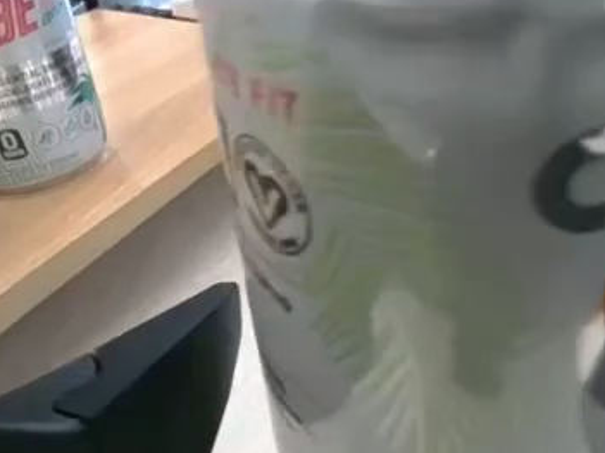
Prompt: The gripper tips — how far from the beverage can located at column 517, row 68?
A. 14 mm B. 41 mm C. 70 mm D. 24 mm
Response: C. 70 mm

